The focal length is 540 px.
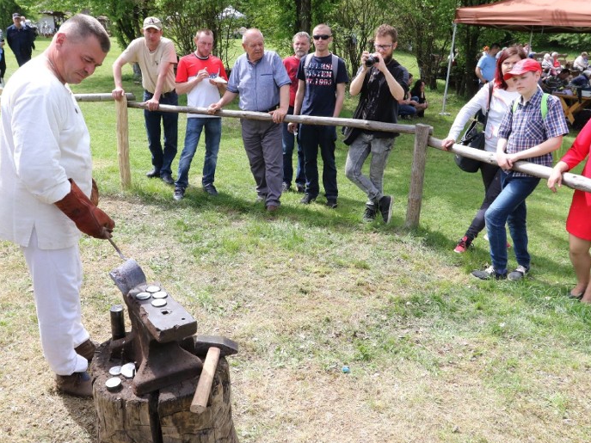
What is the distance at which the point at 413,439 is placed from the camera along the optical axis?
2.93m

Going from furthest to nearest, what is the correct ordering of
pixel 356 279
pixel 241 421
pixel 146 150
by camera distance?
pixel 146 150 → pixel 356 279 → pixel 241 421

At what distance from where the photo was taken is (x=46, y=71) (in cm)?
248

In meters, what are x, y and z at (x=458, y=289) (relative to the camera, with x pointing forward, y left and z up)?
(4.53, -1.35, -0.57)

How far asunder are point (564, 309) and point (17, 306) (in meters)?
4.17

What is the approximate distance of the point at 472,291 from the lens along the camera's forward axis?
450 centimetres

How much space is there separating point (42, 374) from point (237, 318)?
1.35 m

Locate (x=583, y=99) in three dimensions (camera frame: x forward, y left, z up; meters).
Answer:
(13.21, -6.99, 2.97)

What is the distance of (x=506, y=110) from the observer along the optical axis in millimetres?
4800

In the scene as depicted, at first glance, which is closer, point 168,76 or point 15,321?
point 15,321

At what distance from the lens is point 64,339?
9.43 feet

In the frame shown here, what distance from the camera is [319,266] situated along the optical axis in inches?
193

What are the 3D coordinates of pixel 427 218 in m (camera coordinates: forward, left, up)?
(6.52, -1.59, 0.03)

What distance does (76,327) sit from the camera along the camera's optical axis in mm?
3085

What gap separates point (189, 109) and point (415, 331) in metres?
3.83

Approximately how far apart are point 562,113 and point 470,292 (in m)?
1.59

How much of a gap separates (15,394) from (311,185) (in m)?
4.19

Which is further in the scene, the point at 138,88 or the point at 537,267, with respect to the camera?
the point at 138,88

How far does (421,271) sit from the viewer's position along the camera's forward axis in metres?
4.87

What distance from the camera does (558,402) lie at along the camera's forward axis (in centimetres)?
323

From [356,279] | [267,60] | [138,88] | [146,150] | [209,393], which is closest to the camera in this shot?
[209,393]

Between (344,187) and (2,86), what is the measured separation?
1093 centimetres

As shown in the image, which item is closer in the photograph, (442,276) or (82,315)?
(82,315)
